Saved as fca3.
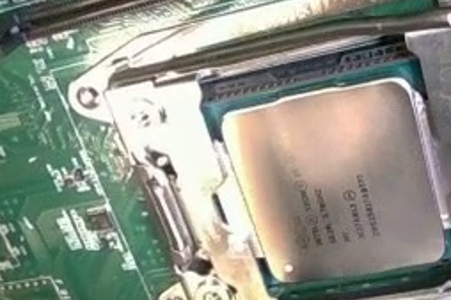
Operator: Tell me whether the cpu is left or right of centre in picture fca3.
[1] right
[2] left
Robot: [1]
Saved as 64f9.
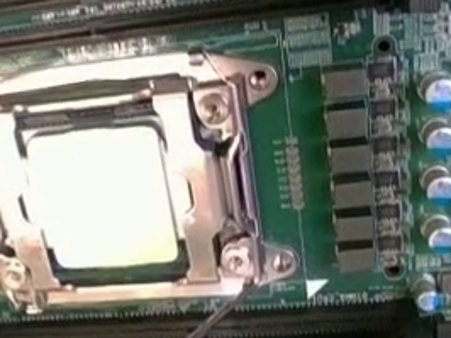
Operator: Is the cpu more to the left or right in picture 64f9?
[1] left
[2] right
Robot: [1]
